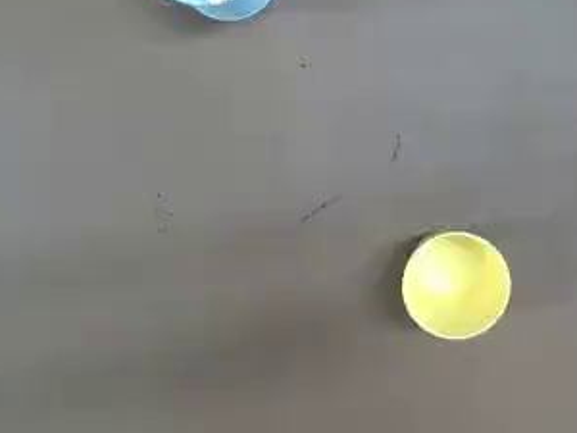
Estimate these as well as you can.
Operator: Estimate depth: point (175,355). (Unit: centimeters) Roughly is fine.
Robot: That's 63 centimeters.
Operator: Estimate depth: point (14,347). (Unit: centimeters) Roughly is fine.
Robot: That's 64 centimeters.
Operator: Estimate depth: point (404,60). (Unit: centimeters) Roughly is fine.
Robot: That's 57 centimeters.
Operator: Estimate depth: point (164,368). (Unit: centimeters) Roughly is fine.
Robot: That's 63 centimeters.
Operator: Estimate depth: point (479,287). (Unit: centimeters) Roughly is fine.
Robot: That's 53 centimeters.
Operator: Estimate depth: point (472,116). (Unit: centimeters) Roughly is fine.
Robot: That's 57 centimeters.
